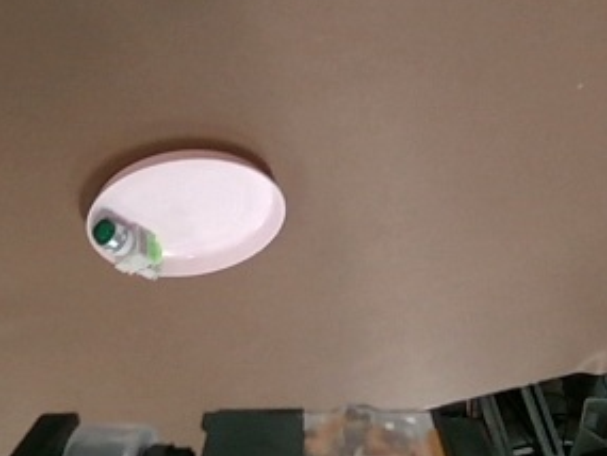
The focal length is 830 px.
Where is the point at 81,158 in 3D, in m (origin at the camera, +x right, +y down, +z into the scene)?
(-0.189, -0.060, 0.705)

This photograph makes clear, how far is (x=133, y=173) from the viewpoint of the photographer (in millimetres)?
720

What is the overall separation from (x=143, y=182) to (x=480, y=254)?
429mm

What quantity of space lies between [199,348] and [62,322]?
0.181 metres

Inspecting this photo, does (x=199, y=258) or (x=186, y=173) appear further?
(x=199, y=258)

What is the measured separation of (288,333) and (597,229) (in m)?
0.396

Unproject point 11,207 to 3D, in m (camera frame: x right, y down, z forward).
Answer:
(-0.262, -0.019, 0.742)

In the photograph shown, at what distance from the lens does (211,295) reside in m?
0.933

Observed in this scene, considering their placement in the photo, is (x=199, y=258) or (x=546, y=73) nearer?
(x=546, y=73)

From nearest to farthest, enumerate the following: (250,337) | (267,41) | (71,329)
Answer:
(267,41) < (71,329) < (250,337)

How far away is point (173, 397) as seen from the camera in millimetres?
1141

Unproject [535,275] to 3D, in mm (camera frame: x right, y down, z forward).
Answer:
(293, 60, 1048)

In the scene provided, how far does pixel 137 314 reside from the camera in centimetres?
93.8

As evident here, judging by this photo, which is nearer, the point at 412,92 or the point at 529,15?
the point at 529,15

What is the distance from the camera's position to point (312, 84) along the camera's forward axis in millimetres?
681

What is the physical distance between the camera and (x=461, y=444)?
0.146m

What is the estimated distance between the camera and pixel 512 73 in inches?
28.23

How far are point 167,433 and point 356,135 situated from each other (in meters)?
0.668

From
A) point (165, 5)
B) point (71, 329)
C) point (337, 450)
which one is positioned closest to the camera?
point (337, 450)

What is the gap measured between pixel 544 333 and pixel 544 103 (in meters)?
0.530

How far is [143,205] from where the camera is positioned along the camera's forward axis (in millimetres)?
765

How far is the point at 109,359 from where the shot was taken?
1.013m

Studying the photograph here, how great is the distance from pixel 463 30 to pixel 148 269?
381mm
